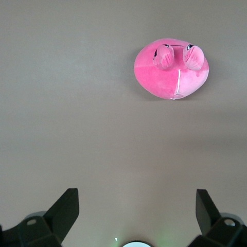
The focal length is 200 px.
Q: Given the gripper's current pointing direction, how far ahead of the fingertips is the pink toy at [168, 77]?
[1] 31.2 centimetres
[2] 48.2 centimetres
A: 1
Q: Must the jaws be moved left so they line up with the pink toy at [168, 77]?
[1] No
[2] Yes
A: 1
